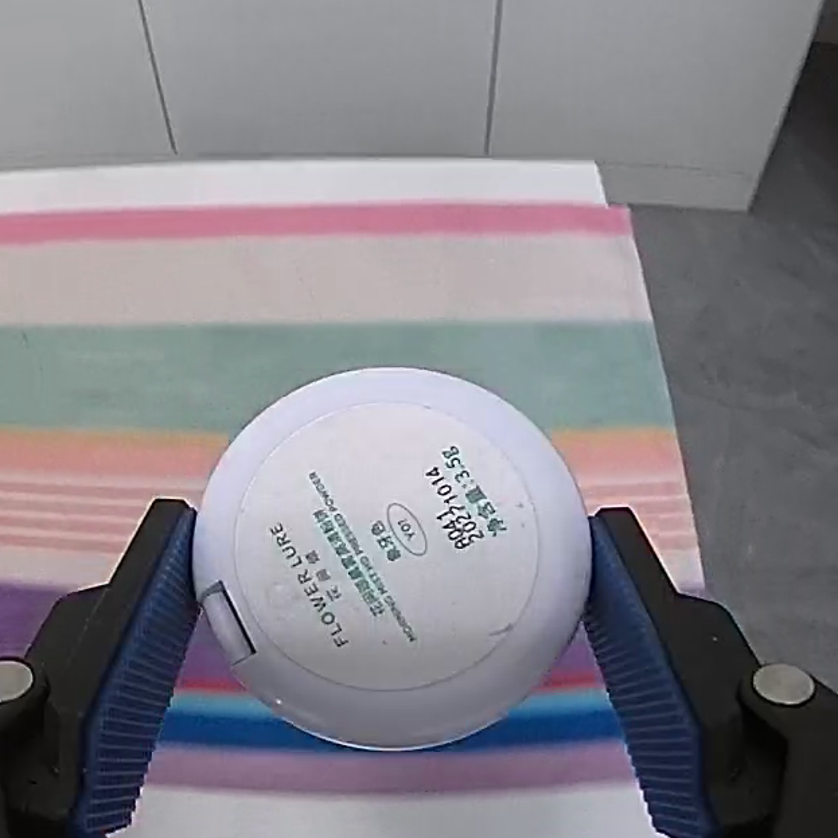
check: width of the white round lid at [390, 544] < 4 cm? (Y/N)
N
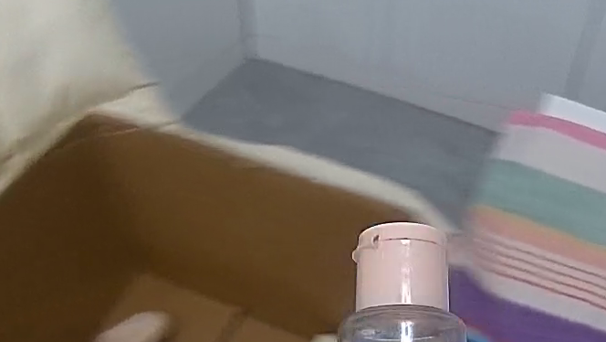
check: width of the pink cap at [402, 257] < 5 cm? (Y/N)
Y
